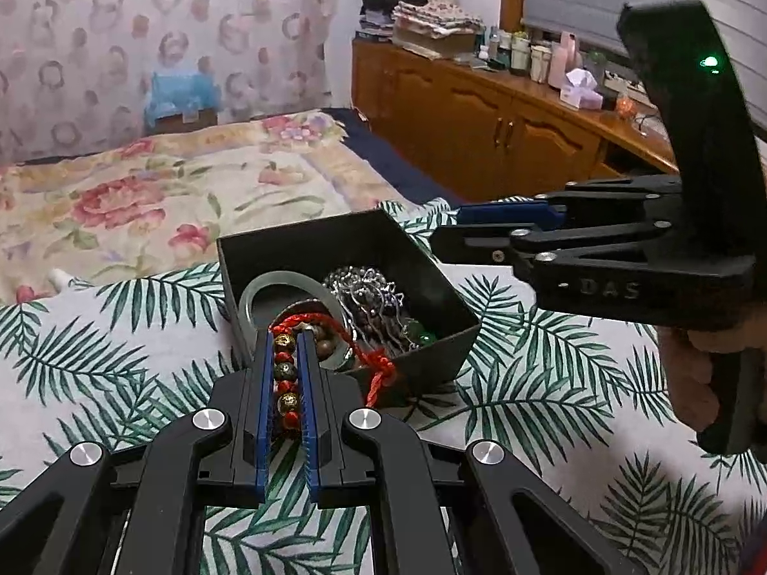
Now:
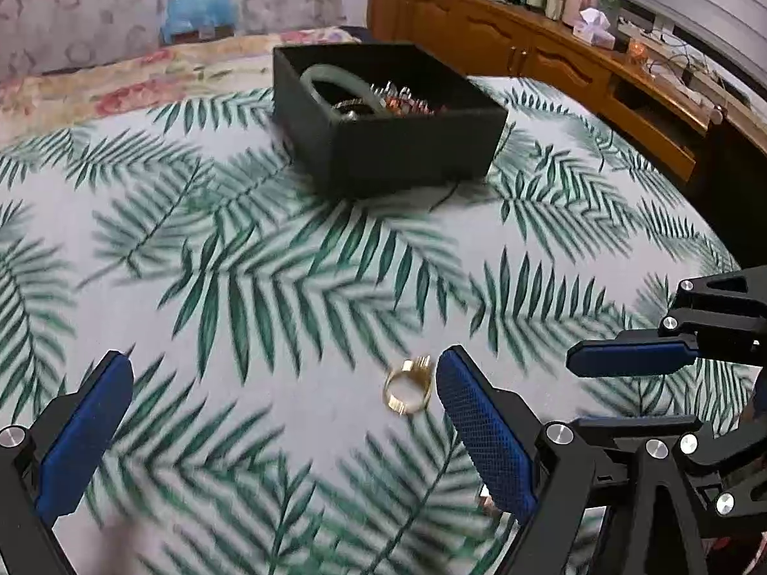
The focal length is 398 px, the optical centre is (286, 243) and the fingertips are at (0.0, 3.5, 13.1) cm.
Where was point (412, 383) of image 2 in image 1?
out of view
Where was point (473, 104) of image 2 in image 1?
[440, 310]
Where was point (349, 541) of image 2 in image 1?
out of view
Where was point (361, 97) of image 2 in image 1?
[317, 296]
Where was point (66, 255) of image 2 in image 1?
[22, 481]
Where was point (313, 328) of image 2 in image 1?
out of view
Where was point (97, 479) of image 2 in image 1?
out of view
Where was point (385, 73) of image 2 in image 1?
[348, 249]
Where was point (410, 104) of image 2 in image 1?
[376, 292]
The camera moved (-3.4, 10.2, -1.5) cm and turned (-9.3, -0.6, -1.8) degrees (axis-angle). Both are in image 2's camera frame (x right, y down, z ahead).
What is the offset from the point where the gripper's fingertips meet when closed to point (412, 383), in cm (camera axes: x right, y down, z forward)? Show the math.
In image 1: out of view, so can't triangulate
Depth by eye ≈ 15.8 cm
Right of the camera ≈ 5.4 cm
Down from the camera ≈ 6.0 cm
Offset = (right, down, depth) − fingertips = (5.4, 6.0, 15.8) − (0.0, 3.5, 13.1) = (5.4, 2.5, 2.7) cm
Is that point where the fingertips would close? no
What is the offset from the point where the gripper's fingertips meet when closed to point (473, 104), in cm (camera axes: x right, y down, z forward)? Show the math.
In image 1: (440, 310)
Lens distortion: too large to triangulate
Depth by eye ≈ 25.1 cm
Right of the camera ≈ 13.5 cm
Down from the camera ≈ -10.0 cm
Offset = (right, down, depth) − fingertips = (13.5, -10.0, 25.1) − (0.0, 3.5, 13.1) = (13.5, -13.5, 12.0) cm
Is that point where the fingertips would close? no
